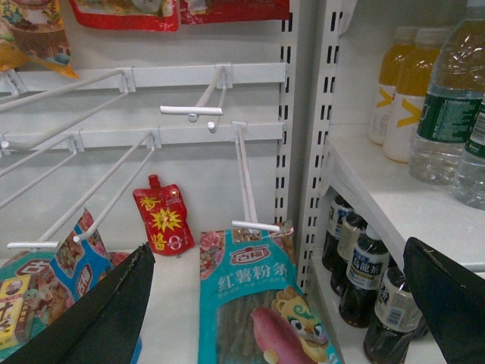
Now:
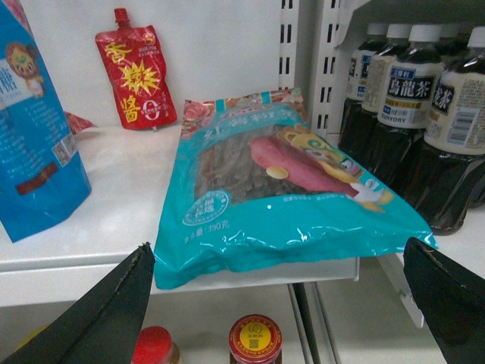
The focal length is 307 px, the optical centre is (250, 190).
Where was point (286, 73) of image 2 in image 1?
[281, 206]
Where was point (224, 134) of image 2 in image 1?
[234, 291]
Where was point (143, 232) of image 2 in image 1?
out of view
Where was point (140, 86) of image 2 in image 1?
[167, 226]
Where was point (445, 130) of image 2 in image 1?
[385, 314]
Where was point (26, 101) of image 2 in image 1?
hidden
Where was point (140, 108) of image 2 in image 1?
[166, 241]
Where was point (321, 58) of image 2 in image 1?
[308, 197]
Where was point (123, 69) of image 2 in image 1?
[153, 214]
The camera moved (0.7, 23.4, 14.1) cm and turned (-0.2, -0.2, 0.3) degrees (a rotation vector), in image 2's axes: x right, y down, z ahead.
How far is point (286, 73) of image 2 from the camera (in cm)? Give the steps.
In image 1: (281, 206)
Lens distortion: small
Corrected for the turn = (281, 206) rotated by (0.2, 0.2, -0.3) degrees = (282, 205)
Disparity in y = 205 - 73 = 132 px
Pixels from centre = 205 - 190 = 15 px
Depth = (focal length · move down - pixels from centre · move ahead) / disparity = (307 · 23.4 - 15 · 14.1) / 132 = (7183.8 - 211.5) / 132 = 6972.3 / 132 = 52.8 cm
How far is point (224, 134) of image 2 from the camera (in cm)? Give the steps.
In image 1: (234, 291)
Lens distortion: small
Corrected for the turn = (234, 291) rotated by (0.2, 0.2, -0.3) degrees = (236, 290)
Disparity in y = 290 - 134 = 156 px
Pixels from centre = 290 - 190 = 100 px
Depth = (focal length · move down - pixels from centre · move ahead) / disparity = (307 · 23.4 - 100 · 14.1) / 156 = (7183.8 - 1410) / 156 = 5773.8 / 156 = 37.0 cm
